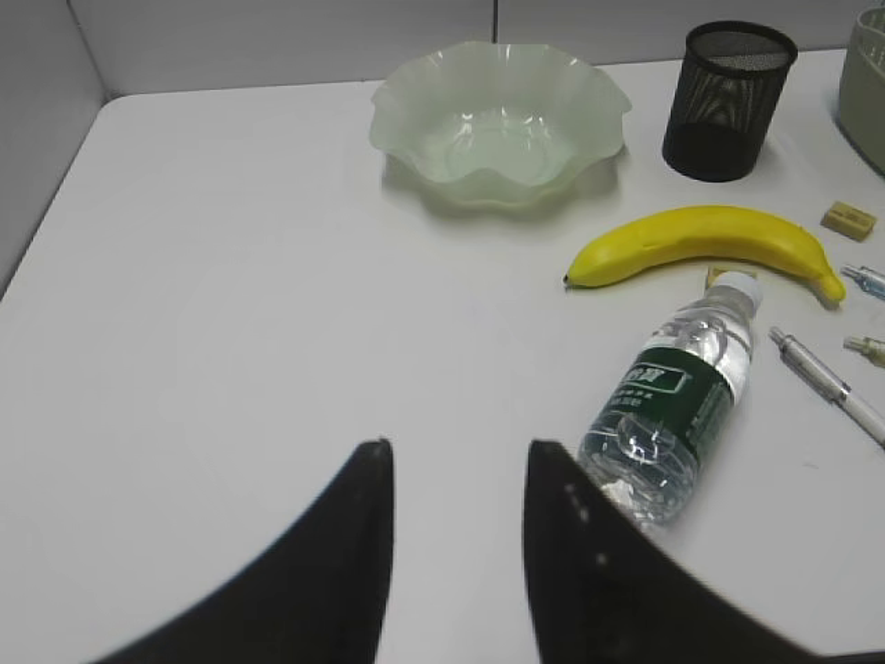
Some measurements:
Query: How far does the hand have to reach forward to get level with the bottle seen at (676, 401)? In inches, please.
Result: About 8.6 inches.
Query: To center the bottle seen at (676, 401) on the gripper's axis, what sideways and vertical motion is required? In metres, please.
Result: Right: 0.120 metres, down: 0.105 metres.
